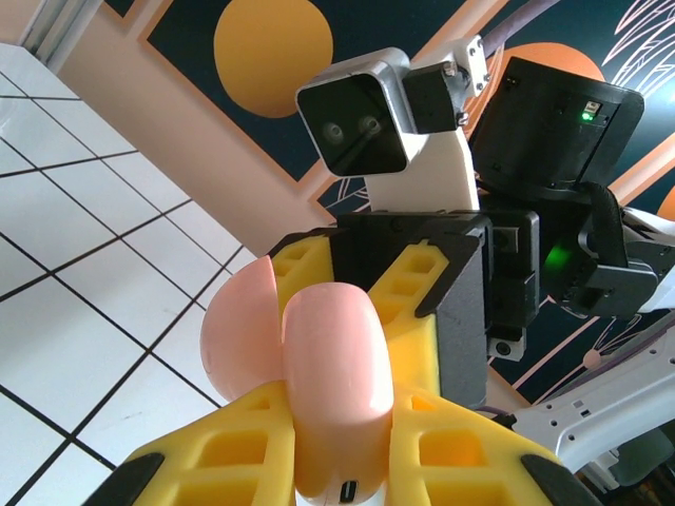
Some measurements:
How far does the point at (360,45) sit from the point at (80,254)? Use centimeters.
Answer: I get 46.4 cm.
Tell me by how much the point at (219,49) is farther from the camera than the point at (411,174). Use centimeters.
Answer: Approximately 44.1 cm.
Distance of the point at (360,45) from the lens? Use centimeters.
Answer: About 60.3 cm from the camera.
If you measured from the camera, would the point at (239,358) or the point at (574,53) be closer?
Answer: The point at (239,358).
Does the point at (363,84) lie farther from the camera than the point at (80,254)? Return a boolean.
Answer: false
Distance from the point at (239,358) to the point at (574,53)? Use centimeters.
Answer: The distance is about 67.5 cm.
Say how far the point at (411,174) is from the point at (363,84). Use centimeters.
Answer: Around 4.6 cm, point to point.
